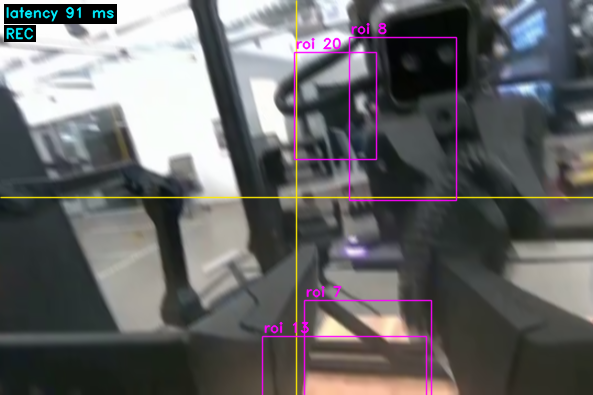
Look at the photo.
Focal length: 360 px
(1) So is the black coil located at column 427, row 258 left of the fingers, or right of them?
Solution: right
